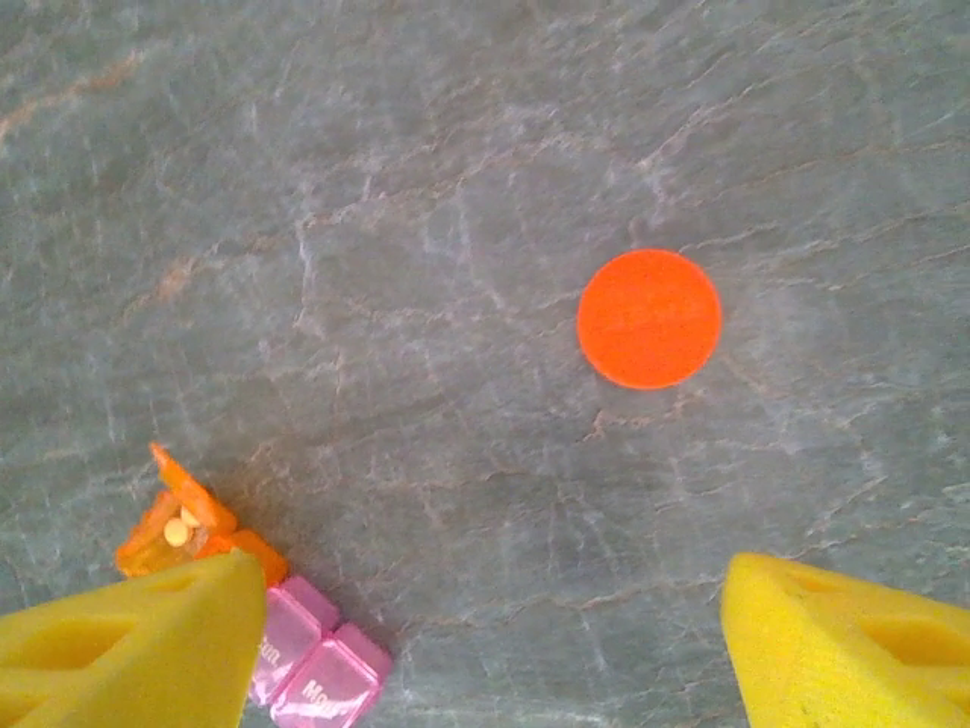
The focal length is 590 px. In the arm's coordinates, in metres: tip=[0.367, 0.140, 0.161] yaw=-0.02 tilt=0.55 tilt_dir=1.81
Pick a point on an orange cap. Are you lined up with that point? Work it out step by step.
Orange cap: at (647, 319)
Where the gripper would land: (548, 474)
Gap right in the picture ≈ 0.037 m
Gap up in the picture ≈ 0.059 m
Picture right, in the arm's axes = (cos(yaw), sin(yaw)) = (cos(-0.02), sin(-0.02)) = (1.000, -0.020)
Picture up, in the arm's axes = (-sin(yaw), cos(yaw)) = (0.020, 1.000)
Move = gap right × picture right + gap up × picture up = 0.037 × (1.000, -0.020) + 0.059 × (0.020, 1.000) = (0.038, 0.058) m
New position = tip + move = (0.367, 0.140) + (0.038, 0.058) = (0.405, 0.198) m
Length of the move = √(0.038² + 0.058²) = 0.069 m
Lined up (within 0.02 m)? 0.069 ≥ 0.02, so no
